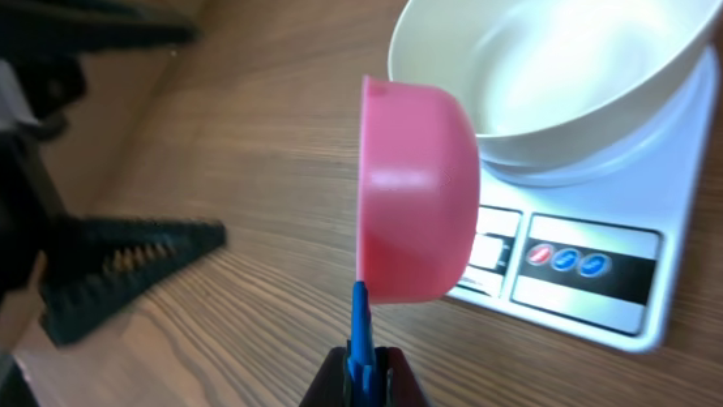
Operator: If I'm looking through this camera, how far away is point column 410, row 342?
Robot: 11.4 inches.
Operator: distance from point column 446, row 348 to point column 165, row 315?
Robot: 13.8 inches.
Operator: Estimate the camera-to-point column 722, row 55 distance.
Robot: 9.8 inches.
